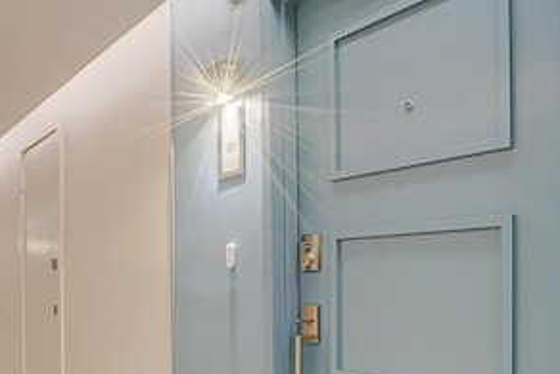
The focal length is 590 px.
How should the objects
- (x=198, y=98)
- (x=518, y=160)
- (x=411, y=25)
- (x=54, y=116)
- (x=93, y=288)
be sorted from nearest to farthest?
1. (x=518, y=160)
2. (x=411, y=25)
3. (x=198, y=98)
4. (x=93, y=288)
5. (x=54, y=116)

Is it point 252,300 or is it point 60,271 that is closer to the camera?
point 252,300

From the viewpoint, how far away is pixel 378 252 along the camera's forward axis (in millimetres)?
1888

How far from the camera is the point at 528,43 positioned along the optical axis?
5.30 ft

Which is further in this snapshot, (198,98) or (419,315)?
(198,98)

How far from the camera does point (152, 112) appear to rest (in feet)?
9.74

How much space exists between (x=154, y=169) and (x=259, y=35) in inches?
36.9

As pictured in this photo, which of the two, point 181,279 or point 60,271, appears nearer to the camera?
point 181,279

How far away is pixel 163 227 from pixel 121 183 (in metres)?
0.56

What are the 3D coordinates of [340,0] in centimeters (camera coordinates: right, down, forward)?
(19, -61, 213)

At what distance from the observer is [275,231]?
2.12 metres

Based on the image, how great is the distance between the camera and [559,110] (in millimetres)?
1523

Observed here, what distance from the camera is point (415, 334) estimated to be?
5.76 feet

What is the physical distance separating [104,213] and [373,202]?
195 centimetres

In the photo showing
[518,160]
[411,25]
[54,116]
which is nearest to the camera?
[518,160]

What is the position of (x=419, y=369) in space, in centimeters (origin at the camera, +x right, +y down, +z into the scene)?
(40, 54, 173)

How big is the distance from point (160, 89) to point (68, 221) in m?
1.40

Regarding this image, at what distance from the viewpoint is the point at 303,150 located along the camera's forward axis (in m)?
2.17

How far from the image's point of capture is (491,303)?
160cm

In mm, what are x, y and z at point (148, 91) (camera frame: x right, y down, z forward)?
(-677, -478, 3032)

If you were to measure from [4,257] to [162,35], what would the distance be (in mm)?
3308

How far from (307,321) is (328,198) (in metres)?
0.44

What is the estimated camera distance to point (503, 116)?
1.63m
